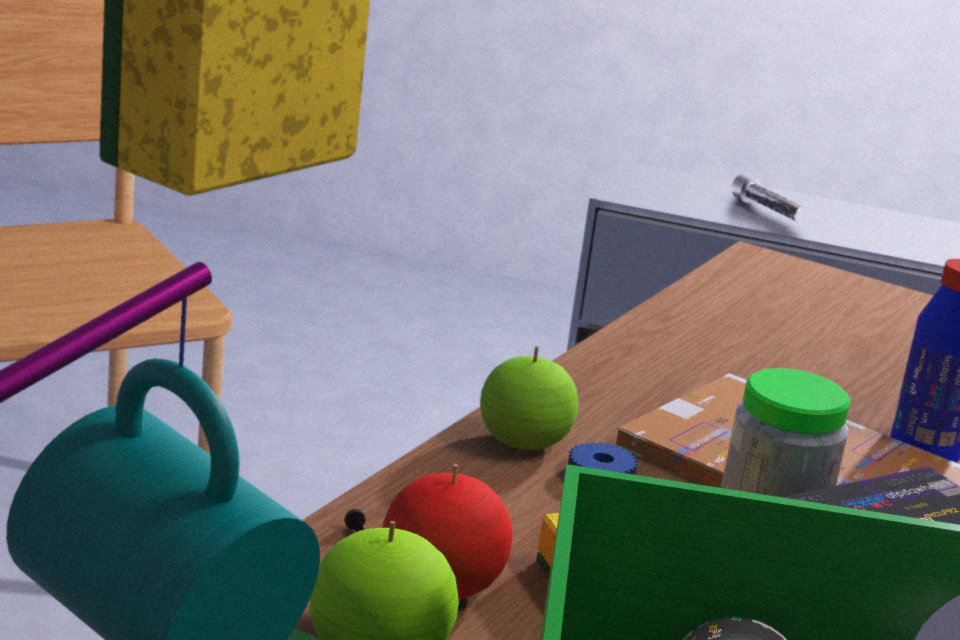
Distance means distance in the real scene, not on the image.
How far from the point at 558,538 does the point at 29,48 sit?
1.858 m

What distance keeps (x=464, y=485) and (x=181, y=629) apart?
0.326m

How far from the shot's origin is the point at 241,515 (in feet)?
1.848

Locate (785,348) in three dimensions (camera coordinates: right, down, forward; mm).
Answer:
(234, 22, 1268)

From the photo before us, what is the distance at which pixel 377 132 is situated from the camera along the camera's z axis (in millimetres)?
3805

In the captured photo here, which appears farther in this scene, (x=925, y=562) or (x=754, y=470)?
(x=754, y=470)

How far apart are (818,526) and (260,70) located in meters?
0.447

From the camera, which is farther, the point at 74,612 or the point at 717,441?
the point at 717,441

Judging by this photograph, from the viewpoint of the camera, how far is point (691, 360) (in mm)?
1224

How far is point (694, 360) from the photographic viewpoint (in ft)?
4.018

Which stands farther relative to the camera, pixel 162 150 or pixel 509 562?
pixel 509 562

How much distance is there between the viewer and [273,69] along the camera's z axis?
407 millimetres

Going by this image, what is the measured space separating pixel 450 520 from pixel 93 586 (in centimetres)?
30.3

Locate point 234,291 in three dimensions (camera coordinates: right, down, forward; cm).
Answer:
(-52.8, -6.1, 356.1)

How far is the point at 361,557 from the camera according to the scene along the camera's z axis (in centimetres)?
78.6

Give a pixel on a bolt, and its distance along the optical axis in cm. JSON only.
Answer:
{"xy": [355, 520], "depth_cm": 92.9}

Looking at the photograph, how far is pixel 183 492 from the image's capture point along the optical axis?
569mm

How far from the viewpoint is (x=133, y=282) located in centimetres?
232.5
